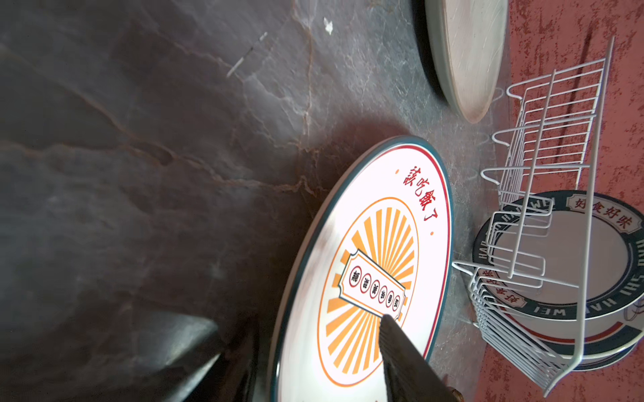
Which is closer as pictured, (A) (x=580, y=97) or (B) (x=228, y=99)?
(B) (x=228, y=99)

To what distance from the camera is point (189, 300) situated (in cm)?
8.1

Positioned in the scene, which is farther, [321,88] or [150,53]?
[321,88]

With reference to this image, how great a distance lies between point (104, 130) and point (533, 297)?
1.406 ft

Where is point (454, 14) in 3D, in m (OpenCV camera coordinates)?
(0.115, -0.148, 0.192)

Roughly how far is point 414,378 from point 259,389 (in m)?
0.078

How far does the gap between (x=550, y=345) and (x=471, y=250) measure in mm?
139

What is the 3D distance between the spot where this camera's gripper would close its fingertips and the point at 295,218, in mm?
46

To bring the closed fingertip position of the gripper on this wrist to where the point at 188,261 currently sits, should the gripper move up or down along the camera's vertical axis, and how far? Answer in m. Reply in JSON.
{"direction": "up", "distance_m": 0.030}

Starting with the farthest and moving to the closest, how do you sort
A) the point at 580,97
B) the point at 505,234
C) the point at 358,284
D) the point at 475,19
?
1. the point at 580,97
2. the point at 505,234
3. the point at 475,19
4. the point at 358,284

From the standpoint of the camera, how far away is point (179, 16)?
69 mm

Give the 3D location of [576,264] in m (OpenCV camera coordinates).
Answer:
(0.317, 0.075, 0.278)

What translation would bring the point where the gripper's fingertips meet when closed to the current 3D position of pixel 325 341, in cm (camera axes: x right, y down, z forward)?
(0.3, 2.5, 3.3)

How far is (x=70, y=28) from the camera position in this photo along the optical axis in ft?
0.180

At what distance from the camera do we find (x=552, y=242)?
0.308 metres

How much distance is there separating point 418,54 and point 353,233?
0.143 meters

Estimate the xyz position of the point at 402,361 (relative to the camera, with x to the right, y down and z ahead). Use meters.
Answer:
(0.026, 0.048, 0.071)

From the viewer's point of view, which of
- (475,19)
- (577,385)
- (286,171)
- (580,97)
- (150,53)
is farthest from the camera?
(577,385)

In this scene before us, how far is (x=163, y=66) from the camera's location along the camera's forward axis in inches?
2.69

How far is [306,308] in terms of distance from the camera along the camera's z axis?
10.9 centimetres

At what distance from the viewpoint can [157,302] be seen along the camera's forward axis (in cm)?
7.4

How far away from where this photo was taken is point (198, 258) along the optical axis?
8.1 cm

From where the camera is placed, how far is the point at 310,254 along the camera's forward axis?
0.090 metres

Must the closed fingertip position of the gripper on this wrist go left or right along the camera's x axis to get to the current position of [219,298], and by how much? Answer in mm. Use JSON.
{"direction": "left", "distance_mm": 39}

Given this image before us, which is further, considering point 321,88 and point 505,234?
point 505,234

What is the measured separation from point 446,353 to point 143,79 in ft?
1.491

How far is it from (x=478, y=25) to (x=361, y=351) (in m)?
0.316
